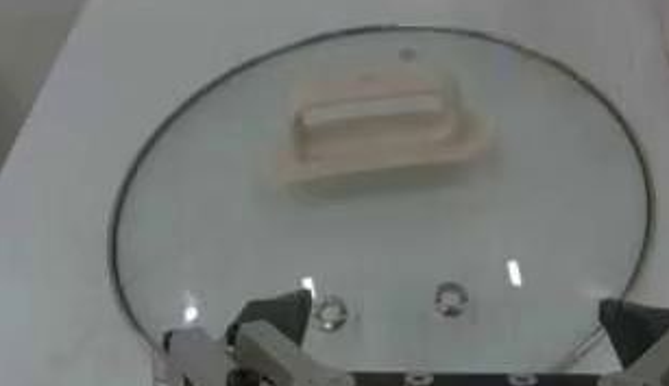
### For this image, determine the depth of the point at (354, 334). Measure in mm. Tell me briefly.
The point at (354, 334) appears at a camera distance of 305 mm.

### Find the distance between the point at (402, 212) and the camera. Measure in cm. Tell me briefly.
The range from the camera to the point at (402, 212) is 35.1 cm.

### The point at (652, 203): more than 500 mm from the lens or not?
nope

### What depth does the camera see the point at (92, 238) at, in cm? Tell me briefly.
The estimated depth of the point at (92, 238) from the camera is 37.9 cm.

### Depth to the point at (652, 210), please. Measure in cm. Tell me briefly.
From where the picture was taken, the point at (652, 210) is about 33.5 cm away.

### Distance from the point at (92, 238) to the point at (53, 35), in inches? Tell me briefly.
Measured point to point, the point at (53, 35) and the point at (92, 238) are 15.6 in apart.

